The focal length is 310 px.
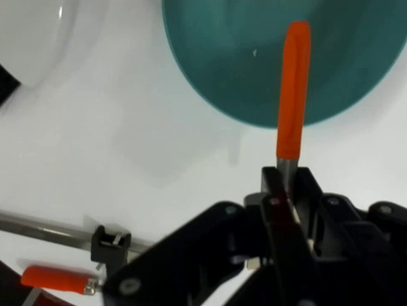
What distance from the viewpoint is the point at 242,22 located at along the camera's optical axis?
276 mm

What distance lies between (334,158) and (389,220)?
23.6cm

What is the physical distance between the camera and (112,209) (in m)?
0.386

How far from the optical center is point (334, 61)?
0.880 ft

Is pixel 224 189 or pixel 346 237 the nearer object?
pixel 346 237

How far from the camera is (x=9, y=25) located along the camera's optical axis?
0.267 metres

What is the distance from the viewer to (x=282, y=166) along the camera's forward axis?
0.512 feet

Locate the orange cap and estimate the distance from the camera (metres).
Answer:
[294,93], 0.147 metres

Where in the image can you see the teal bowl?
(226, 64)

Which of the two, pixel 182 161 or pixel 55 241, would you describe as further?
pixel 55 241

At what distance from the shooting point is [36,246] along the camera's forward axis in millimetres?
418

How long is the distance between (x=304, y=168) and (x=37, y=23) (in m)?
0.244

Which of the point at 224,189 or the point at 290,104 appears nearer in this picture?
the point at 290,104

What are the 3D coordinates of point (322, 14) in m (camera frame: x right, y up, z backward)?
(0.103, 0.121, -0.265)

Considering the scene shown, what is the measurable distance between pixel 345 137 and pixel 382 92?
0.056 metres

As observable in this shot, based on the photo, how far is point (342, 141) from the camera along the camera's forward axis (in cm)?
32.1

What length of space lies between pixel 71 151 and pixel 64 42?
0.115m

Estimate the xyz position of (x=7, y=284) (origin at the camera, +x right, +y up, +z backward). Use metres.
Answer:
(-0.875, -0.589, -1.471)

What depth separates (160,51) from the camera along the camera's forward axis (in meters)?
0.294
